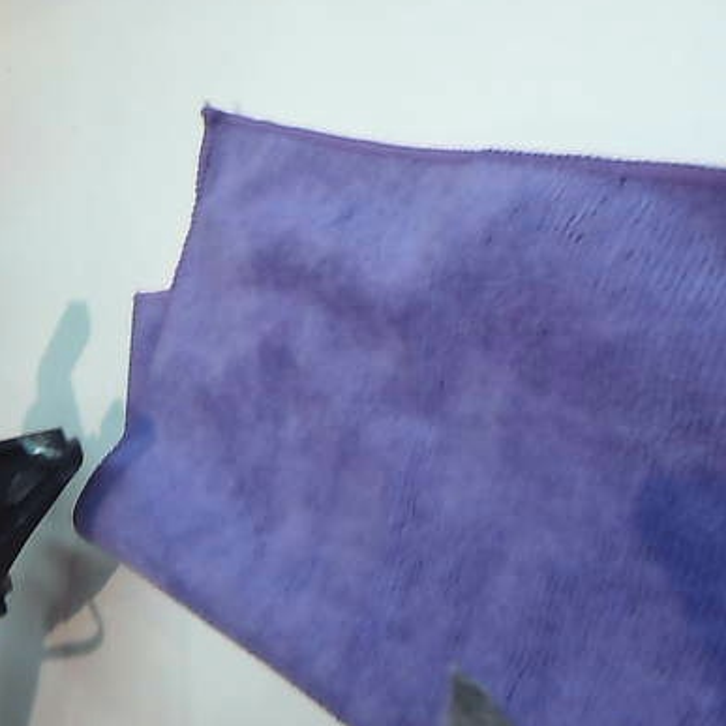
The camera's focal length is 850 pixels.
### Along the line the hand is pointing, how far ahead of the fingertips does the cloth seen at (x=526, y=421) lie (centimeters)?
11.2

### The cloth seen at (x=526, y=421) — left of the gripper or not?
nope

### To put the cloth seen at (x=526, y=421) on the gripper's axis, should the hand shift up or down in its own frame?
down

